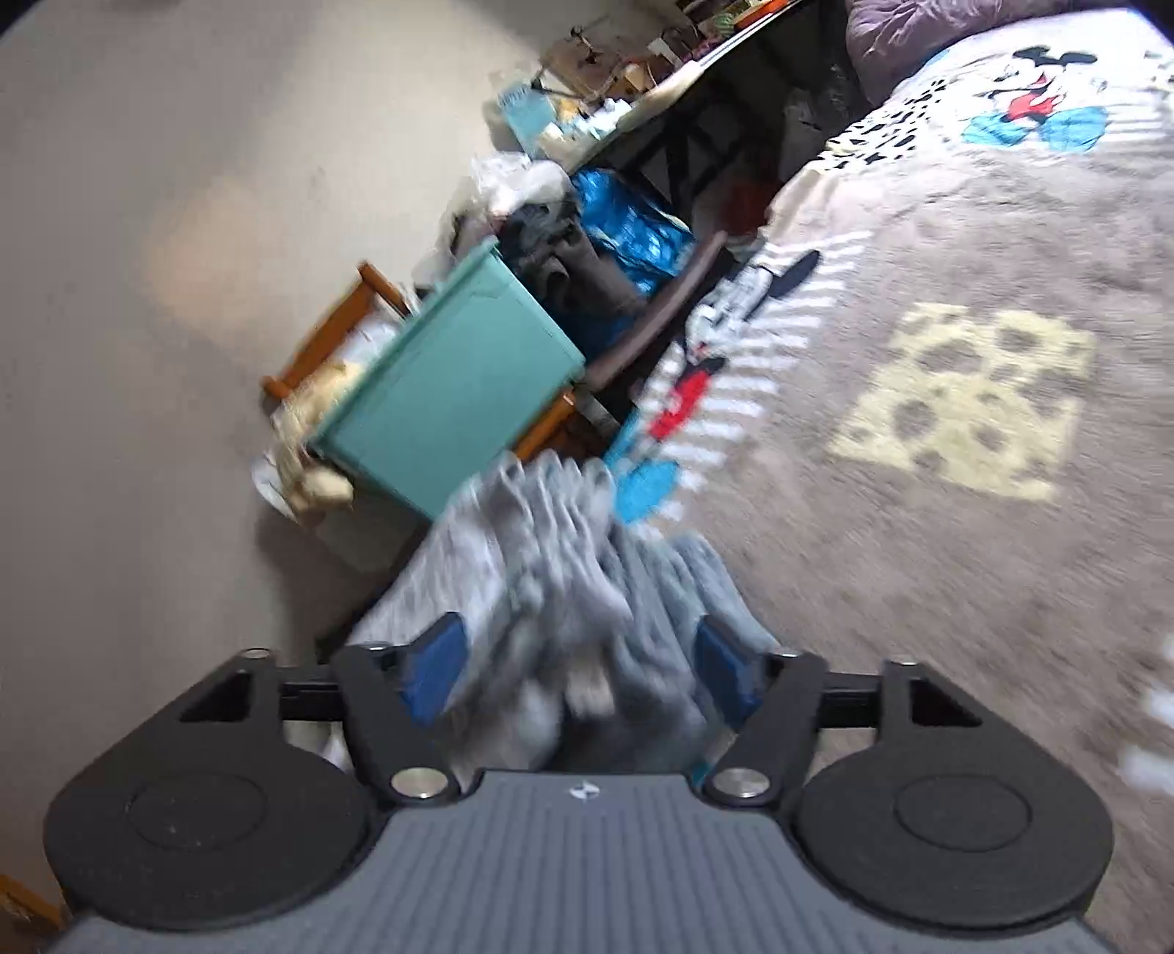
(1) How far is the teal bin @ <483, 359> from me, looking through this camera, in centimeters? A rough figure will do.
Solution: about 91 cm
